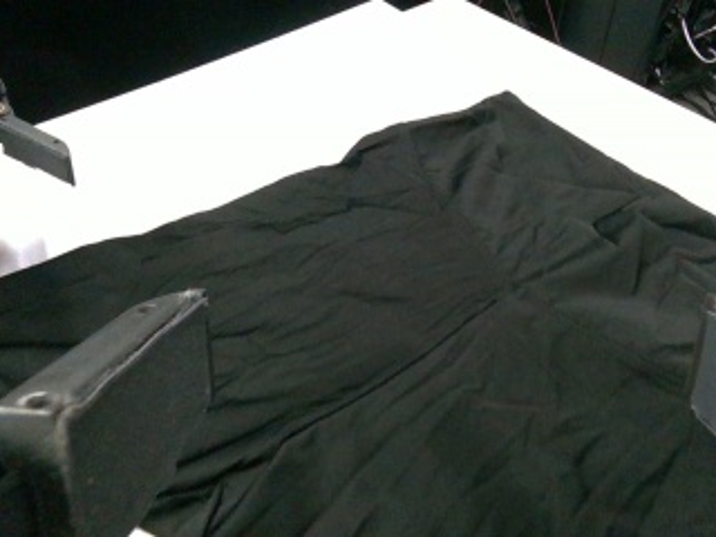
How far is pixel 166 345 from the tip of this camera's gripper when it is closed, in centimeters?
5.9

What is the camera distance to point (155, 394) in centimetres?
7.3

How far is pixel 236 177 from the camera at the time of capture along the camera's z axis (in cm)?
37.0

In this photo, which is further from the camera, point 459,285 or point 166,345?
point 459,285

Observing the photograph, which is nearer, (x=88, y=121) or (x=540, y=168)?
(x=540, y=168)

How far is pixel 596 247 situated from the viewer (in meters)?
0.274

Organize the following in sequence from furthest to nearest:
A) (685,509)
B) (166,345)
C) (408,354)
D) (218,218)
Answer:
(218,218) → (408,354) → (685,509) → (166,345)

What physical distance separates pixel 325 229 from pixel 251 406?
12.2 cm

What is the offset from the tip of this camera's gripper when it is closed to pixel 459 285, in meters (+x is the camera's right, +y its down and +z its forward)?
(0.040, 0.003, 0.163)

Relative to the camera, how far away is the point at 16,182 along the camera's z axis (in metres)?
0.401

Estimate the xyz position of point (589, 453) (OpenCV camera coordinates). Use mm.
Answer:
(101, 81, 204)

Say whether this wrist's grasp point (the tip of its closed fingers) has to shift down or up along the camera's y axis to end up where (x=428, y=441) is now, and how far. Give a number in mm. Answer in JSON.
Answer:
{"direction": "down", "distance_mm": 73}

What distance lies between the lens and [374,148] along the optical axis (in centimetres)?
34.6

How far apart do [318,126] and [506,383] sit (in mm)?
261

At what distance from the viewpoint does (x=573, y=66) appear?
17.54 inches

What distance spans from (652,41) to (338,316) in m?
1.273

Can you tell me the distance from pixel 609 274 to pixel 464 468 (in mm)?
137

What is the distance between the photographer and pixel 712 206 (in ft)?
1.046

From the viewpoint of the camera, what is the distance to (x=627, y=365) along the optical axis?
0.729ft

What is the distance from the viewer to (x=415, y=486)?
208 millimetres

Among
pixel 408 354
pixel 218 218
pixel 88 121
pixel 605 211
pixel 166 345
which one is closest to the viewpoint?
pixel 166 345

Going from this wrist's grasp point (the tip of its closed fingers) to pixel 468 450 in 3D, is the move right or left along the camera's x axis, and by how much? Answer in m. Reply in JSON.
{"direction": "right", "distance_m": 0.031}

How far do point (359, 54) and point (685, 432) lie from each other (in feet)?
1.339

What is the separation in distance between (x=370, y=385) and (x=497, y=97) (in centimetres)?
25.1

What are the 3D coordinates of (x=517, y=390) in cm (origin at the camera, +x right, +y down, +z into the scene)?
(7.7, 5.9, 22.8)

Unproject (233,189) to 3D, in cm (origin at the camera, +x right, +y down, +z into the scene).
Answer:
(-8.9, -5.8, 36.1)

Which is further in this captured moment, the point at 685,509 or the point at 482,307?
the point at 482,307
